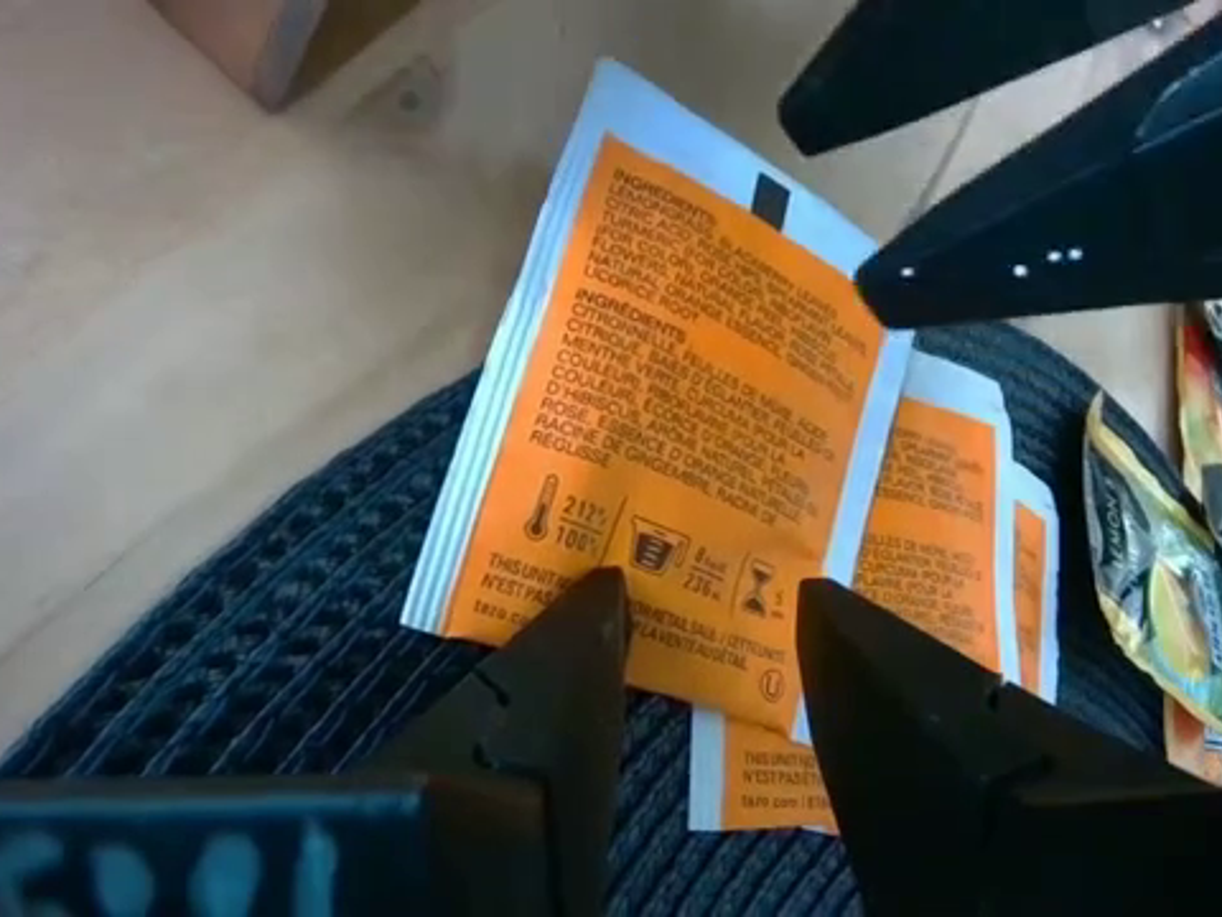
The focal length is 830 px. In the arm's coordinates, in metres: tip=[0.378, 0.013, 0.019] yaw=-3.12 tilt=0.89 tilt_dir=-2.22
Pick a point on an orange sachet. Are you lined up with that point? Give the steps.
Orange sachet: at (673, 421)
Going straight down, the gripper lands at: (700, 612)
Offset right in the image ≈ -0.007 m
Offset up in the image ≈ 0.024 m
Image right, in the arm's axes = (cos(yaw), sin(yaw)) = (cos(-3.12), sin(-3.12)) = (-1.000, -0.022)
Image up, in the arm's axes = (-sin(yaw), cos(yaw)) = (0.022, -1.000)
Move = offset right × image right + offset up × image up = -0.007 × (-1.000, -0.022) + 0.024 × (0.022, -1.000) = (0.008, -0.024) m
Target = tip + move = (0.378, 0.013) + (0.008, -0.024) = (0.386, -0.011) m
Distance to move = √(0.008² + (-0.024)²) = 0.025 m
Lined up (within 0.02 m)? 0.025 ≥ 0.02, so no
